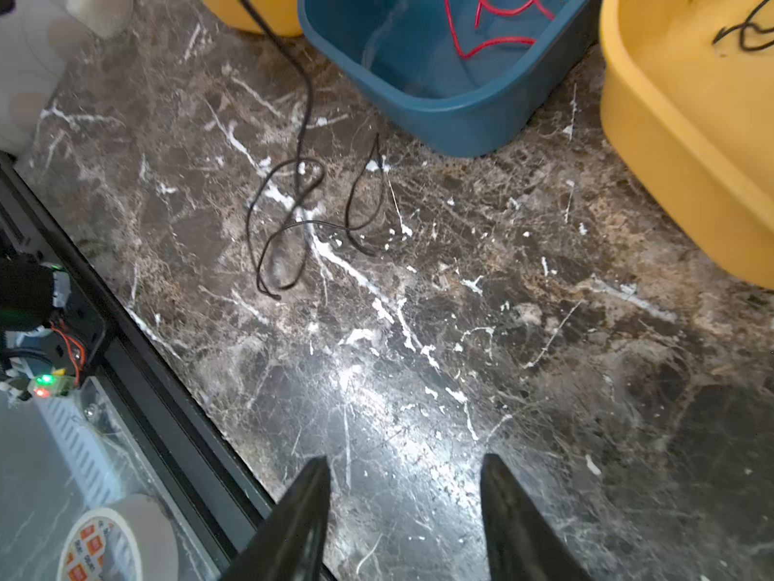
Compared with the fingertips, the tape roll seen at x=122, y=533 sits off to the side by 0.190 metres to the left.
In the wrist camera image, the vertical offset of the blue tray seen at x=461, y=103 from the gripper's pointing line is 0.091 metres up.
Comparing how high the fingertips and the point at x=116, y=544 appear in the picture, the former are higher.
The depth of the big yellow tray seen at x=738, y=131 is 0.161 metres.
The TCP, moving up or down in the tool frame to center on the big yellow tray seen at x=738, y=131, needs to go 0.080 metres up.
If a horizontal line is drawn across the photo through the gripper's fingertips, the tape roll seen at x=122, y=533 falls below it.
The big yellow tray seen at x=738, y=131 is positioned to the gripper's right.
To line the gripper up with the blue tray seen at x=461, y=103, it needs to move 0.027 metres to the right.
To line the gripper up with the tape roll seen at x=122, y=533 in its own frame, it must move 0.150 metres down.
